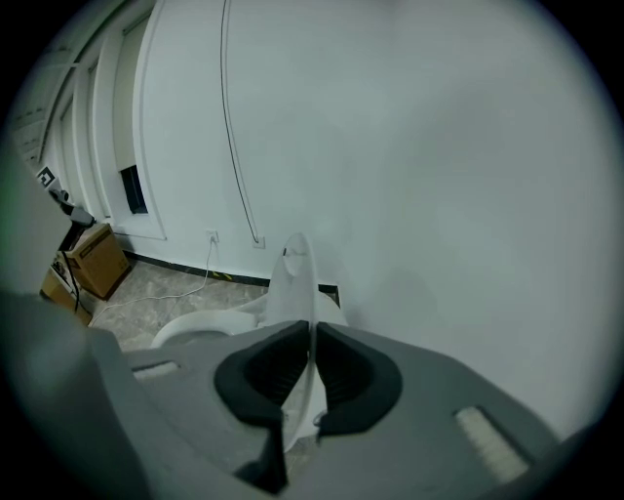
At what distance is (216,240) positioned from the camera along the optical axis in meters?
0.928

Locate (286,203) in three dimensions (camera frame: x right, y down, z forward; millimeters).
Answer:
(-147, -246, 791)

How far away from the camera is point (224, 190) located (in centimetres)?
74.7

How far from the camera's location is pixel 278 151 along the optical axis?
64.3 cm

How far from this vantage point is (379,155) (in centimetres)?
59.5

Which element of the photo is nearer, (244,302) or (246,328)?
(246,328)

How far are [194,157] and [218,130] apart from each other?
0.728ft

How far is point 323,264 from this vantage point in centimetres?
101.8

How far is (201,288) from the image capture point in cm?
100.5

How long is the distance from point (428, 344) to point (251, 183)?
962mm

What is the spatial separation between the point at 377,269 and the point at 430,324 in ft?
1.043

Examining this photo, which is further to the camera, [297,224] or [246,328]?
[297,224]

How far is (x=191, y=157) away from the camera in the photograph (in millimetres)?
628

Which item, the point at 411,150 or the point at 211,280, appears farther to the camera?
the point at 211,280

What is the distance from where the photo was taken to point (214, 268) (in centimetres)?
106.4

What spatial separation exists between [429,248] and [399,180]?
0.278 meters

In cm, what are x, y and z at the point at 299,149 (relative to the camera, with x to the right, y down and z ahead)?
(-6.3, -47.7, 64.0)
